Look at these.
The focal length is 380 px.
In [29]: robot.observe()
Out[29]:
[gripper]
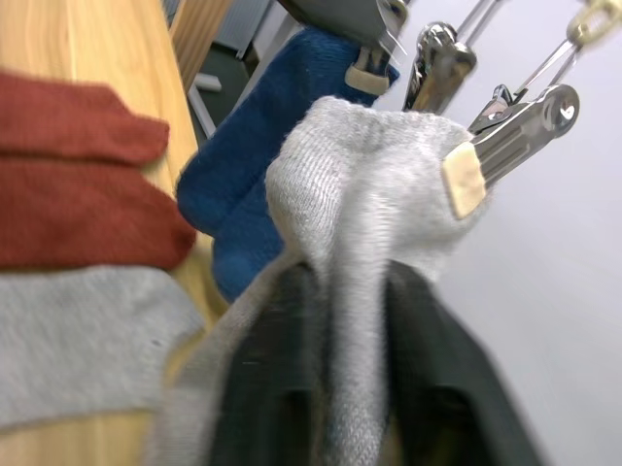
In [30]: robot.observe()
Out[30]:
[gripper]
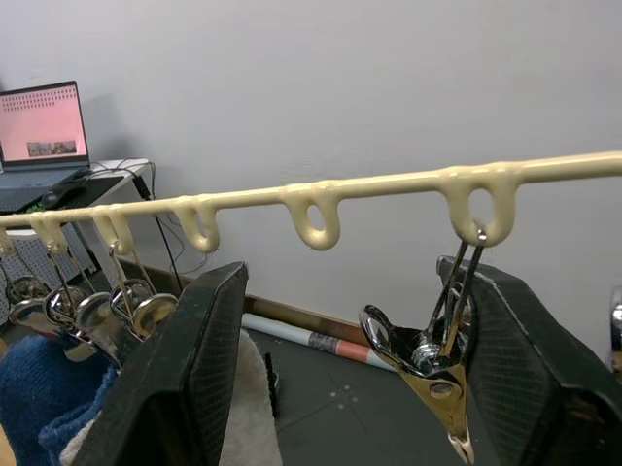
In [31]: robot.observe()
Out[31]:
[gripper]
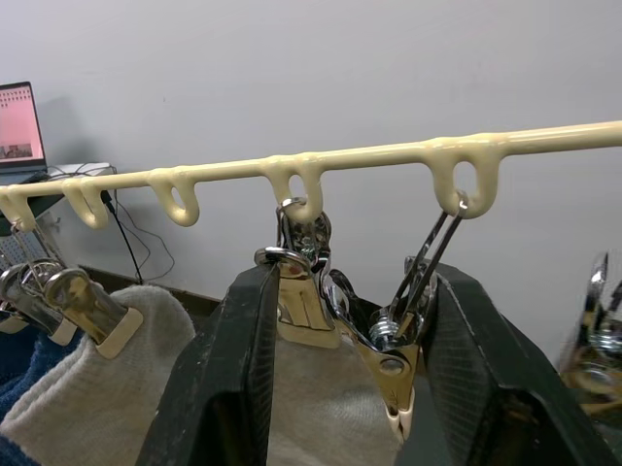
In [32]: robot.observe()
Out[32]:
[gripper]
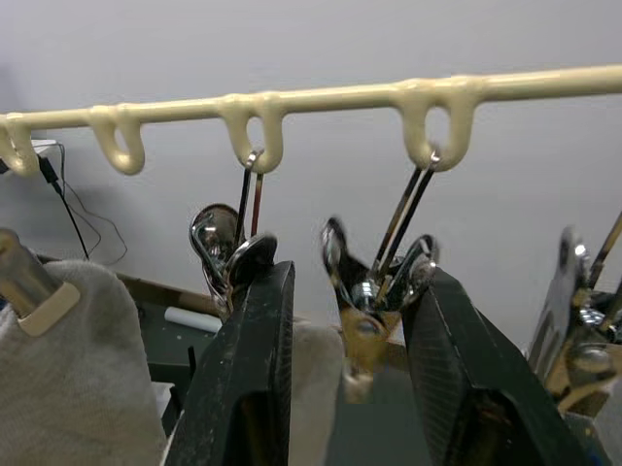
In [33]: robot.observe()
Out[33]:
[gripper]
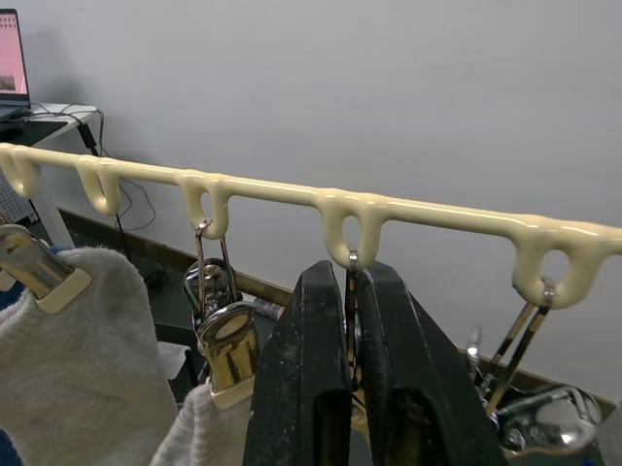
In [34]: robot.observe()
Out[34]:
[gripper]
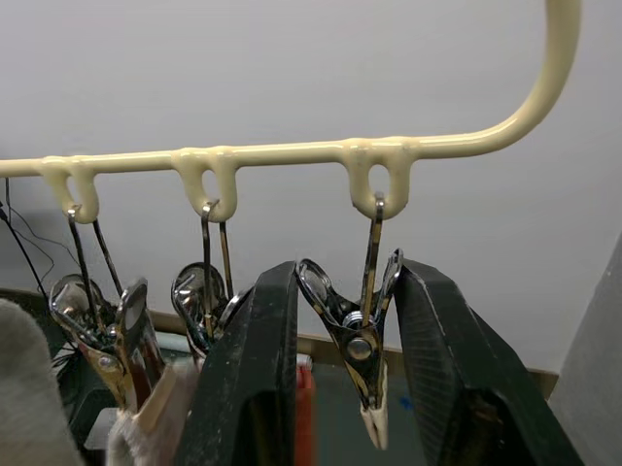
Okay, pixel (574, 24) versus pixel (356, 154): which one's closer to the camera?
Pixel (574, 24)
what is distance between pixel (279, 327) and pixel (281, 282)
Approx. 16 mm
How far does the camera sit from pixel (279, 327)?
Approx. 71 mm
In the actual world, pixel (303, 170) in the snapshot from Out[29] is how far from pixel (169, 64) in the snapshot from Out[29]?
Approx. 387 mm
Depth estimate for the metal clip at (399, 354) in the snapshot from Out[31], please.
Approx. 89 mm
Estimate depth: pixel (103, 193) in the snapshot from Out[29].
Approx. 265 mm
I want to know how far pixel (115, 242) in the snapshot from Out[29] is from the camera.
Approx. 252 mm
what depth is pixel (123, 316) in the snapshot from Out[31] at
Approx. 129 mm
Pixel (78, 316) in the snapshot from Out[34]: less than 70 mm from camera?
No
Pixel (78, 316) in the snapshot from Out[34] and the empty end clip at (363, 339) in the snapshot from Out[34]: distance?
Approx. 108 mm
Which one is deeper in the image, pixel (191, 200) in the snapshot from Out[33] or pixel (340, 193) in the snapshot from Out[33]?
Pixel (191, 200) in the snapshot from Out[33]
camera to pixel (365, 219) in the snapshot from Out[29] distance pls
Approx. 87 mm
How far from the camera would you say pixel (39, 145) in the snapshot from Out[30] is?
Approx. 1060 mm
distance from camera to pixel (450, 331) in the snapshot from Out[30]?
Approx. 94 mm
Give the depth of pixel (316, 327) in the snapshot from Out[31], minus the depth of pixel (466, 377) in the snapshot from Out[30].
27 mm
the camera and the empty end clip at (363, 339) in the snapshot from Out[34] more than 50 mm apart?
Yes
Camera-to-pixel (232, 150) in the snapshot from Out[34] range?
Approx. 122 mm
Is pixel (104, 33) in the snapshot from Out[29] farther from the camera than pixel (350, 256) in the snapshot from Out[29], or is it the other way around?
Pixel (104, 33) in the snapshot from Out[29]
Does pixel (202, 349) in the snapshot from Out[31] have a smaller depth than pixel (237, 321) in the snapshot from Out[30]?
Yes
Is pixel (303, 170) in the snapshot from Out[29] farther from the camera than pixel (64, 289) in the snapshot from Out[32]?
No
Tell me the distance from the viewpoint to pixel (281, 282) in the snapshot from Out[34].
Approx. 85 mm
